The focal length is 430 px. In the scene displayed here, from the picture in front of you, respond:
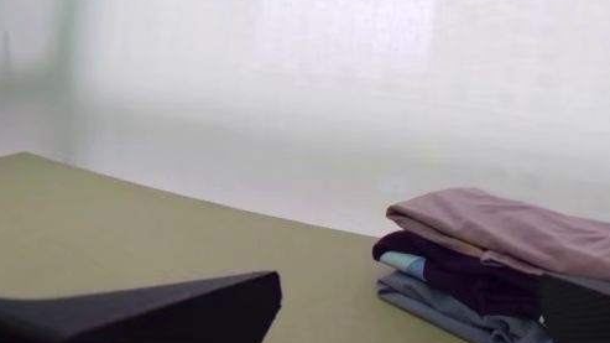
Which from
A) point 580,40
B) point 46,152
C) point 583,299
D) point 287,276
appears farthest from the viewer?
point 46,152

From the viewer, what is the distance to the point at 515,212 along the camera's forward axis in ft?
1.22

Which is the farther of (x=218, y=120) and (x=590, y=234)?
(x=218, y=120)

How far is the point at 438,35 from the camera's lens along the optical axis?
55.1 centimetres

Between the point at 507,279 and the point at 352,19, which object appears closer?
the point at 507,279

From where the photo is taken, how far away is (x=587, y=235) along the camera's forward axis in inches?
12.11

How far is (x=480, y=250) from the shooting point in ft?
1.14

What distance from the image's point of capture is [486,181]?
0.56 metres

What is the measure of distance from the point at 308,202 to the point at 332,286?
24.1cm

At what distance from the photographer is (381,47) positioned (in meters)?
0.58

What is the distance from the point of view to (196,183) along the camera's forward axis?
721 millimetres

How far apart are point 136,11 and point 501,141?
2.218 feet

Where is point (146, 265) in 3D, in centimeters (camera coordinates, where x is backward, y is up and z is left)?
(-43.1, -9.8, 17.6)

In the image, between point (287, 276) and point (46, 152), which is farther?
point (46, 152)

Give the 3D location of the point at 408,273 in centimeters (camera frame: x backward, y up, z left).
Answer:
(-40.1, -10.0, -10.0)

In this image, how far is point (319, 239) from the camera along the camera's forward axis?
1.802 feet

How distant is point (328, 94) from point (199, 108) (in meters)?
0.23

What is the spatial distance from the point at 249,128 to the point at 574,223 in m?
0.49

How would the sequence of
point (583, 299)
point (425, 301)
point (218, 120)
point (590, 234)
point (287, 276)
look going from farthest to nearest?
point (218, 120) > point (287, 276) > point (425, 301) > point (590, 234) > point (583, 299)

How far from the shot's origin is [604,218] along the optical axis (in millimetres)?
505

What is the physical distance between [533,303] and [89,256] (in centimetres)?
45.0

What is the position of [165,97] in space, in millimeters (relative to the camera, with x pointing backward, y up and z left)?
(-720, 128, 253)

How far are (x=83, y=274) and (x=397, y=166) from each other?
437mm
